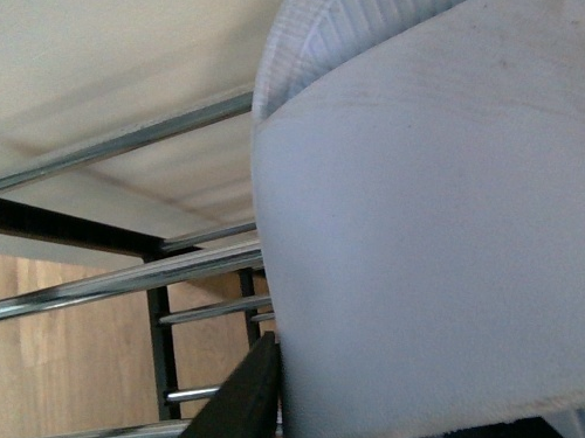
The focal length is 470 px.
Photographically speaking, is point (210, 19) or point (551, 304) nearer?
point (551, 304)

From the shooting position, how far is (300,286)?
0.294ft

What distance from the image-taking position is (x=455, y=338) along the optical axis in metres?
0.066

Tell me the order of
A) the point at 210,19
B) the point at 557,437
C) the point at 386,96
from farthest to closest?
the point at 210,19
the point at 386,96
the point at 557,437

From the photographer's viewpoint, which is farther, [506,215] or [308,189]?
[308,189]

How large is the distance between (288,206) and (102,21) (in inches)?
5.51

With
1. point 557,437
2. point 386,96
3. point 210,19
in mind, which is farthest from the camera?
point 210,19

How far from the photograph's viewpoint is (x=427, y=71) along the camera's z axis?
0.087 metres

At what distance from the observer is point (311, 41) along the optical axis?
10.8 cm

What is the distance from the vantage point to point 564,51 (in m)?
0.080

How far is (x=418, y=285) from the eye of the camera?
0.073 metres

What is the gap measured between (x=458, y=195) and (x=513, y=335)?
0.080 feet

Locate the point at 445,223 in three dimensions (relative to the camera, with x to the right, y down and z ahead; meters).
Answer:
(0.025, 0.001, 0.075)

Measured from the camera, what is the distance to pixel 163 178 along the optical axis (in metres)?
0.343

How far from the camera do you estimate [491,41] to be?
3.34 inches

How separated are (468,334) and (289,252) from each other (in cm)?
4.0

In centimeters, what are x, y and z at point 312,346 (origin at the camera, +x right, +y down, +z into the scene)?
(0.4, 2.3, 8.2)

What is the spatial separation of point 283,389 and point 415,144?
0.168 ft

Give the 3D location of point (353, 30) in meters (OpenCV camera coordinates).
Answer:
(0.014, -0.042, 0.105)

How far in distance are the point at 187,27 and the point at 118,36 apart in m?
0.028

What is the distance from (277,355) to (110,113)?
0.204 m

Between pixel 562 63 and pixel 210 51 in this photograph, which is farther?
pixel 210 51

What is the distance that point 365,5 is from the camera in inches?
4.07
